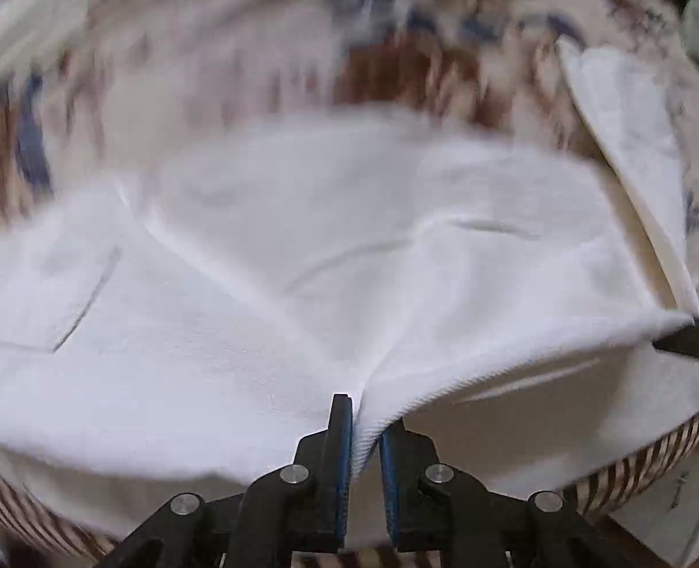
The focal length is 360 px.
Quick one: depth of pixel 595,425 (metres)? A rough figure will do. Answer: The camera is 0.17 m from pixel 595,425.
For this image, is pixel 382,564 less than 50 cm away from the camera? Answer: yes
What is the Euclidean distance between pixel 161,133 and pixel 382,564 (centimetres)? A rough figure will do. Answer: 36 cm
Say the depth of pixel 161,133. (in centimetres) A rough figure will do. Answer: Depth: 21 cm.
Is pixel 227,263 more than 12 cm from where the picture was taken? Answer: yes
